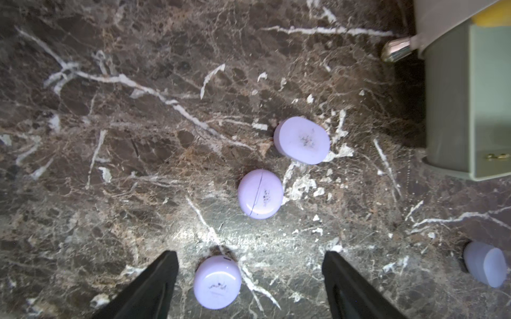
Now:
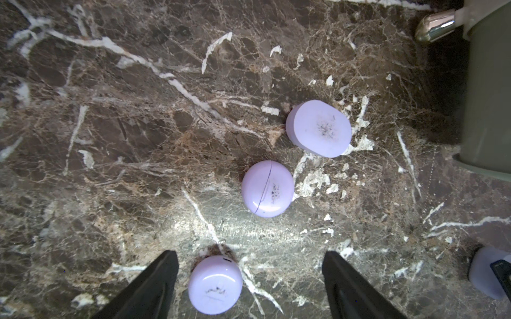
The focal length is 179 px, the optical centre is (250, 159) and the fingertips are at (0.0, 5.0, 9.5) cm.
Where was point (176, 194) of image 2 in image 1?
[181, 202]
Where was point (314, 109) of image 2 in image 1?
[296, 123]
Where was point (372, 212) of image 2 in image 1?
[357, 212]
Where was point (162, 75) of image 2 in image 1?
[168, 102]
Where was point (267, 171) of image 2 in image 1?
[259, 179]
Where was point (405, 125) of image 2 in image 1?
[380, 132]
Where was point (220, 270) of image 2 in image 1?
[221, 268]
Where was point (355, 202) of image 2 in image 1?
[340, 203]
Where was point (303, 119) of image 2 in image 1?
[287, 133]
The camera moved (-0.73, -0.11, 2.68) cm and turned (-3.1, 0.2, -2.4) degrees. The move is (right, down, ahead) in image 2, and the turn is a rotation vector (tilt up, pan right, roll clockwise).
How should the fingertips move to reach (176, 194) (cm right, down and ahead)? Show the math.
In image 1: (181, 202)
Lens distortion: small
Without the rotation = (181, 202) rotated by (3.1, -0.2, 2.4) degrees = (180, 189)
Shift in y = 189 − 194 = -5 px, too small to triangulate
Depth ≈ 16.3 cm
Right of the camera = (x − centre x) × depth / focal length = (176 − 250) × 16.3 / 179 = -6.7 cm
Down from the camera = (y − centre y) × depth / focal length = (194 − 159) × 16.3 / 179 = 3.2 cm
From the fingertips = (right, down, depth) − fingertips = (-6.7, 3.2, 16.3) − (0.0, 5.0, 9.5) = (-6.7, -1.8, 6.8) cm
If I closed now, would that point be between the fingertips? no
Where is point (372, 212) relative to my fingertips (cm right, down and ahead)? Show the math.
In image 1: (357, 212)
Lens distortion: small
Without the rotation = (357, 212) rotated by (3.1, -0.2, 2.4) degrees = (352, 206)
Shift in x = 352 − 372 = -20 px
Pixels from centre = 352 − 250 = 102 px
Depth = (focal length × move right − pixels from centre × move ahead) / shift = (179 × (-0.73) − 102 × 2.68) / (-20) = (-130.67 − 273.36) / (-20) = -404.03 / (-20) = 20.2 cm
Right of the camera ≈ 13.9 cm
Down from the camera ≈ 5.7 cm
From the fingertips = (right, down, depth) − fingertips = (13.9, 5.7, 20.2) − (0.0, 5.0, 9.5) = (13.9, 0.7, 10.7) cm
If I closed now, would that point be between the fingertips? no
